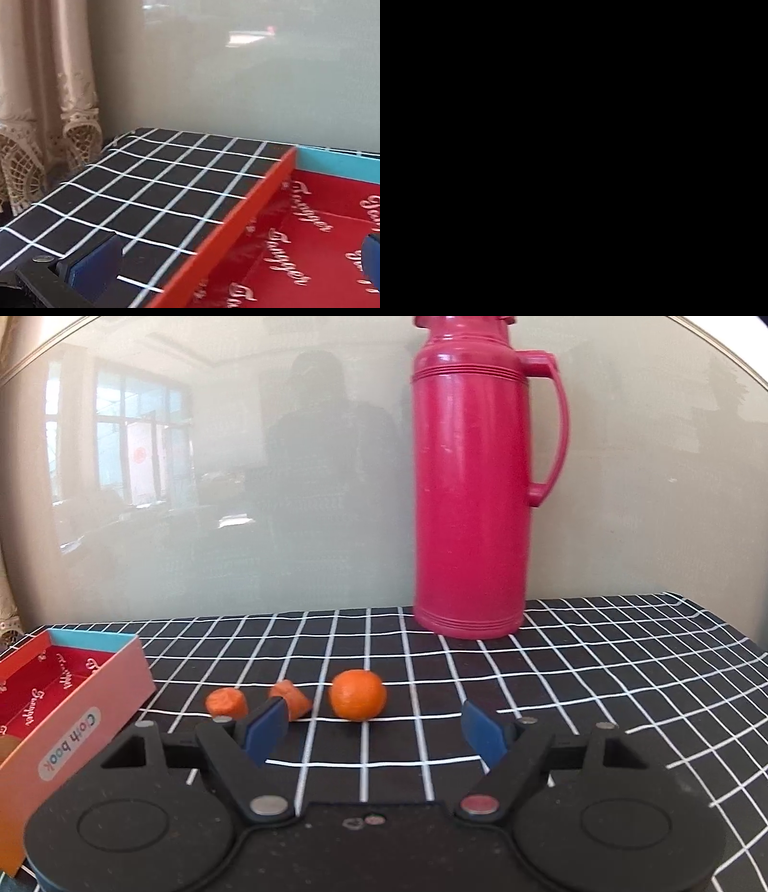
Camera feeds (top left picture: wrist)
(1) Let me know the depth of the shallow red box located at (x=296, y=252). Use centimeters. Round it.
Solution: 28 cm
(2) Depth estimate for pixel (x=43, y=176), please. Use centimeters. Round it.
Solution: 58 cm
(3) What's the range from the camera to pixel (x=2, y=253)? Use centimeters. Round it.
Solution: 29 cm
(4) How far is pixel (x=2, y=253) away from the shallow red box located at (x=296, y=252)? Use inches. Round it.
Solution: 9 in
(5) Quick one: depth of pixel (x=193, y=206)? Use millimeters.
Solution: 355 mm
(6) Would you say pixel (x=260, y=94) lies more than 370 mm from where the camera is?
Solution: Yes
